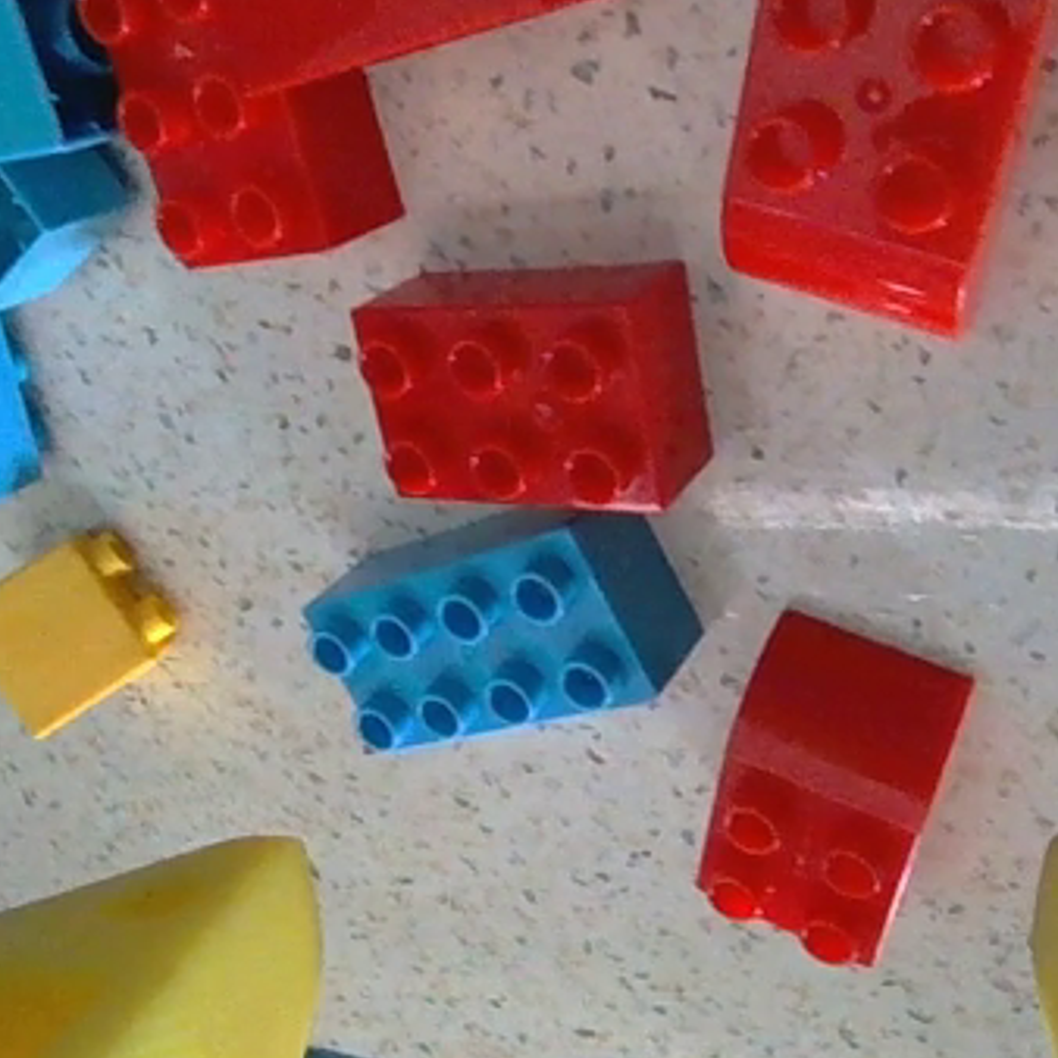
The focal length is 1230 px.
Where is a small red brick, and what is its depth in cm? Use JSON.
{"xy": [837, 777], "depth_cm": 18.1}
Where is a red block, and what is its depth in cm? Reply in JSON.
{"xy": [533, 383], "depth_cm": 17.3}
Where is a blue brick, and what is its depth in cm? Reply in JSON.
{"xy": [496, 627], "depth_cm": 19.9}
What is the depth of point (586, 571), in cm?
18.5
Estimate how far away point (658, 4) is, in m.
0.164
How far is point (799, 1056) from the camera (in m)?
0.240
